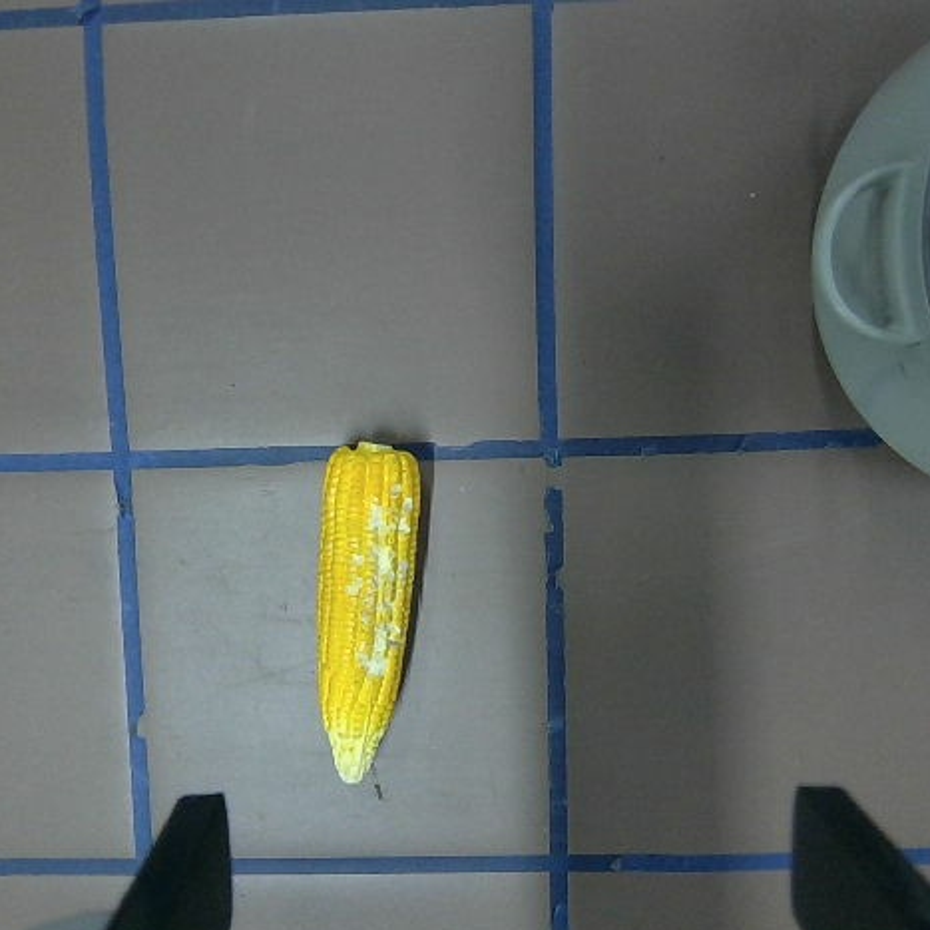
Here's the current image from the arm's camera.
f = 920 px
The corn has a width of 5 cm.
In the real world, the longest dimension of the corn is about 18 cm.
